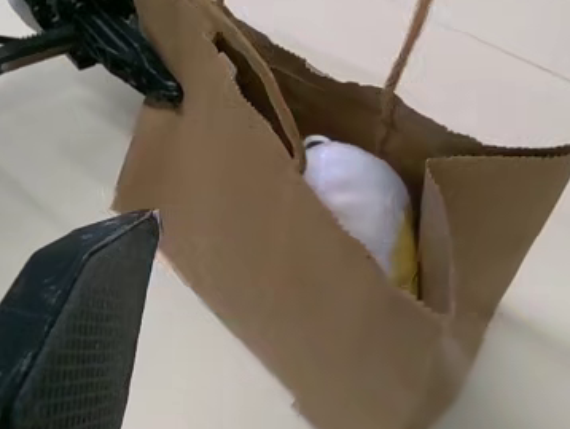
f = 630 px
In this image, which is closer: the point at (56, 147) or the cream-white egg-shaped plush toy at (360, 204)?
The cream-white egg-shaped plush toy at (360, 204), it seems.
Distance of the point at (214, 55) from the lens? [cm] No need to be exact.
Close to 22 cm.
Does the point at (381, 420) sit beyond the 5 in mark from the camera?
yes
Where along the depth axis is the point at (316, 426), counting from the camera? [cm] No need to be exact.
That's 27 cm.
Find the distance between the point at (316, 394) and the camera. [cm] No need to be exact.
Roughly 26 cm from the viewpoint.
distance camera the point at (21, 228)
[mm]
Maybe 365 mm.
